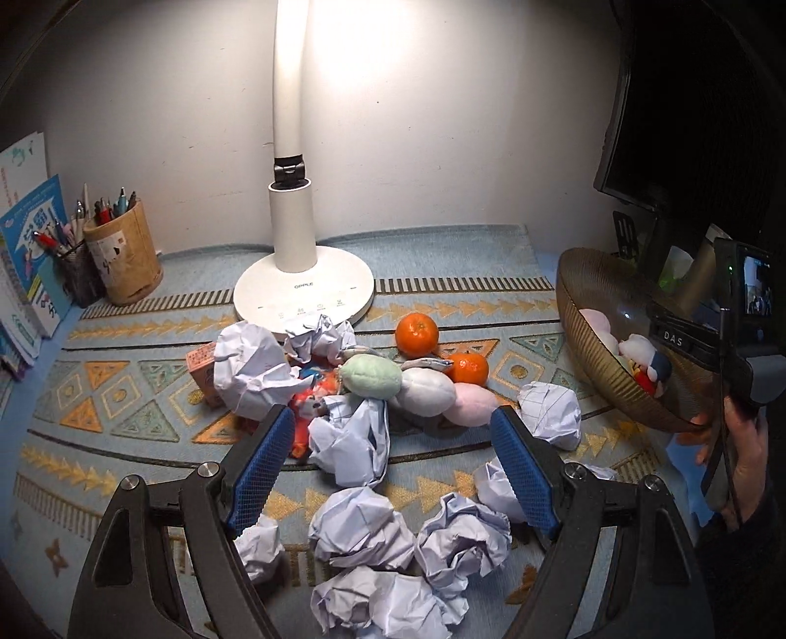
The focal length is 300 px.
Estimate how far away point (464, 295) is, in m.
0.355
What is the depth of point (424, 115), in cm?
29.9
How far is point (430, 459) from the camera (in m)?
0.210
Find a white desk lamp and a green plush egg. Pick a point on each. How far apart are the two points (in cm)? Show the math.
White desk lamp: at (299, 290), depth ≈ 31.2 cm
Green plush egg: at (371, 376), depth ≈ 18.3 cm
Gap across the image ≈ 10.9 cm
Depth gap = 31.2 - 18.3 = 12.9 cm
Straight-line distance = √(gap across the image² + depth gap²) = √(10.9² + 12.9²) = 16.9 cm
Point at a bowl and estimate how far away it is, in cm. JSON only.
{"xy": [578, 346], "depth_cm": 23.9}
